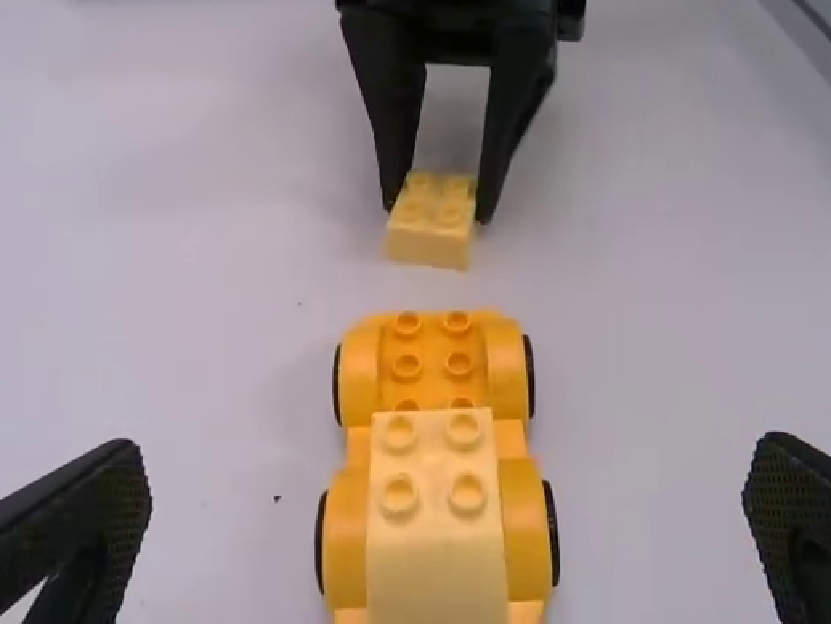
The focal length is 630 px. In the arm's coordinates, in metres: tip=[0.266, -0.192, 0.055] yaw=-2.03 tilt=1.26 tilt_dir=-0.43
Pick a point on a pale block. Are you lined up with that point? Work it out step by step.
Pale block: pixel (435, 518)
Spot straight below the gripper: (475, 603)
Gap right in the picture ≈ -0.008 m
Gap up in the picture ≈ 0.016 m
Picture right, in the arm's axes = (cos(yaw), sin(yaw)) = (cos(-2.03), sin(-2.03)) = (-0.443, -0.896)
Picture up, in the arm's axes = (-sin(yaw), cos(yaw)) = (0.896, -0.443)
Move = gap right × picture right + gap up × picture up = -0.008 × (-0.443, -0.896) + 0.016 × (0.896, -0.443) = (0.018, 0.000) m
Target = tip + move = (0.266, -0.192) + (0.018, 0.000) = (0.284, -0.192) m
Length of the move = √(0.018² + 0.000²) = 0.018 m
Lined up (within 0.02 m)? 0.018 < 0.02, so yes
